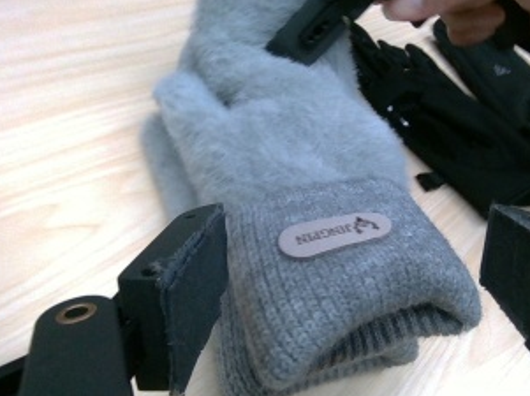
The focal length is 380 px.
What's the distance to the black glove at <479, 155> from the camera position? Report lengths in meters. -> 0.265 meters
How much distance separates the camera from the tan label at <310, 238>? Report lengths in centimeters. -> 13.5 centimeters
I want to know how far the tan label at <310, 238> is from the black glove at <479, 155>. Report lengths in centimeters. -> 17.8 centimeters
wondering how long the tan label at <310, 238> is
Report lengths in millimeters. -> 40 millimeters
